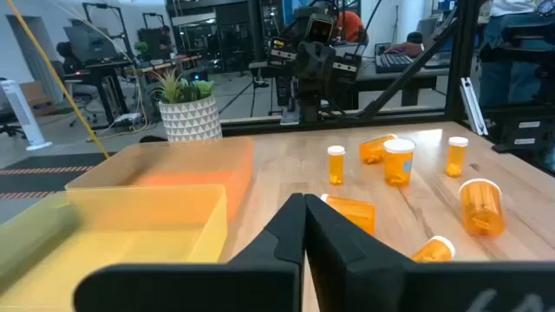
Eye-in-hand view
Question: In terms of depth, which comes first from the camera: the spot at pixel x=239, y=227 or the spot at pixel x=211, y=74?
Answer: the spot at pixel x=239, y=227

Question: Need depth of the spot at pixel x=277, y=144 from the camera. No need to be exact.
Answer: 67 centimetres

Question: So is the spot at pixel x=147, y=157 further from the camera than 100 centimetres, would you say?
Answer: no

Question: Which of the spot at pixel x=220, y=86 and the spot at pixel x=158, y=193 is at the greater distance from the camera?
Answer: the spot at pixel x=220, y=86

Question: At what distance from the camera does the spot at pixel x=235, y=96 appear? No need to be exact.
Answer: 510 centimetres

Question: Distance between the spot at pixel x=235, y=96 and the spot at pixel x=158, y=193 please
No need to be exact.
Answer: 491 centimetres

